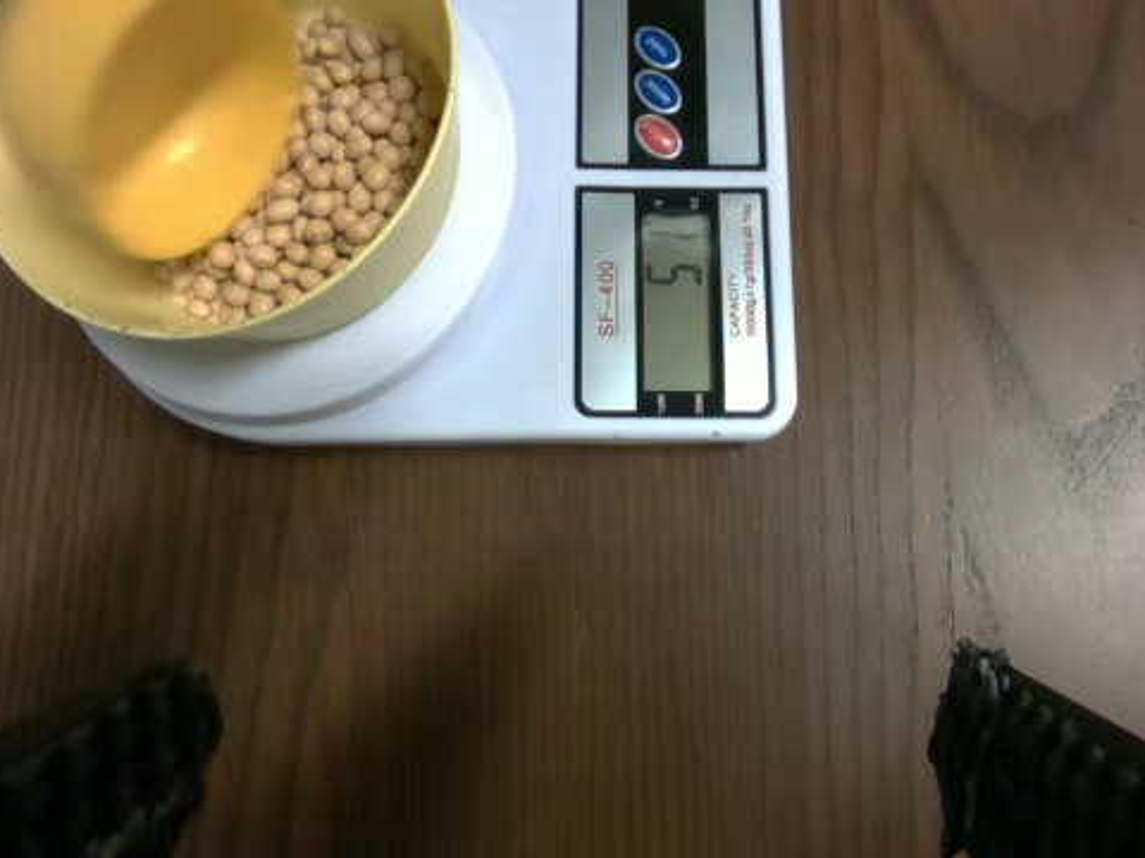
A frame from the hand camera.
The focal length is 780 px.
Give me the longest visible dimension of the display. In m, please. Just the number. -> 0.052
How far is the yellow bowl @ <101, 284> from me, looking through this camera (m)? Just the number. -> 0.186
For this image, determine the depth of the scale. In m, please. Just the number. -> 0.216
